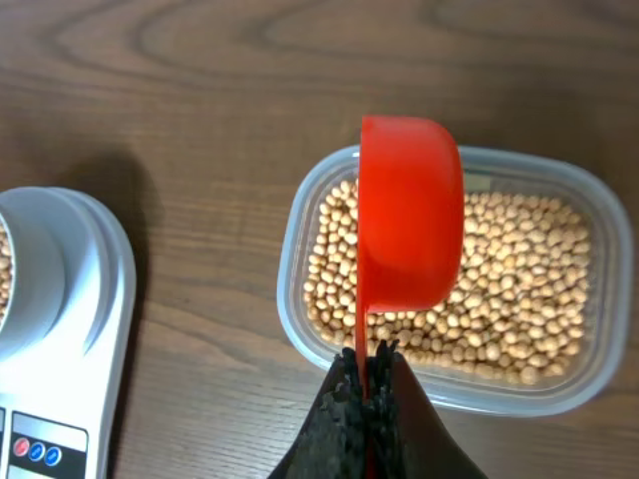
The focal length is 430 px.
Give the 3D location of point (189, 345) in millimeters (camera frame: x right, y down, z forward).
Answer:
(-90, 75, 313)

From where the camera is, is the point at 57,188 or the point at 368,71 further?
the point at 57,188

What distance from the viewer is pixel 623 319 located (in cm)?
17.0

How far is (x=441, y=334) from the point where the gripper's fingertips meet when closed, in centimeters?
13.8

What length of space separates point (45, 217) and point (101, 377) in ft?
0.380

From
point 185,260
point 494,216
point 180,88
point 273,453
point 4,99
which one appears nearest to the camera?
point 494,216

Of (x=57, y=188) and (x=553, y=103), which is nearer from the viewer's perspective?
(x=553, y=103)

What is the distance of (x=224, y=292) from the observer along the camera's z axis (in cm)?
31.1

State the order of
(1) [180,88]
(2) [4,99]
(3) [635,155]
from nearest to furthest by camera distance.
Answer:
1. (3) [635,155]
2. (1) [180,88]
3. (2) [4,99]

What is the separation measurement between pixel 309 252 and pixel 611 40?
23.1 centimetres

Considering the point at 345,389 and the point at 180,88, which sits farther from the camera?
the point at 180,88

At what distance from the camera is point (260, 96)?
0.324 metres

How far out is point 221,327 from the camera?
307mm

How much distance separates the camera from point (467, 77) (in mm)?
278

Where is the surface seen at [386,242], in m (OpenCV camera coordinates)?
(0.015, 0.001, 0.096)

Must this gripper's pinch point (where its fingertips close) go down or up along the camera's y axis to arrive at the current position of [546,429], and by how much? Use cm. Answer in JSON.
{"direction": "down", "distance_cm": 7.5}

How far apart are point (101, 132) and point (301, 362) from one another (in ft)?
0.812

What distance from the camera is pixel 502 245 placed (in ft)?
0.714

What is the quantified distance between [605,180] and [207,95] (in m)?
0.284

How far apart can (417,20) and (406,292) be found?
0.856 feet

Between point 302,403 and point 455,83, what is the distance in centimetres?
23.4

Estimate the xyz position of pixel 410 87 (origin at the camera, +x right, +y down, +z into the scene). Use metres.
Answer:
(0.063, -0.104, 0.289)

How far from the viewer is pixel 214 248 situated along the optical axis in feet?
1.042

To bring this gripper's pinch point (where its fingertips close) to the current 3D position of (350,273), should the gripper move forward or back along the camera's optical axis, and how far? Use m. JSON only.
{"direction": "forward", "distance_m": 0.135}

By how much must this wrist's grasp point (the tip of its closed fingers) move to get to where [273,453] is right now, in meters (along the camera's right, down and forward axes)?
(-0.038, 0.105, 0.189)

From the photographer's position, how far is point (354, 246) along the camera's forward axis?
0.761 feet

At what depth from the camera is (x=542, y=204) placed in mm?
207
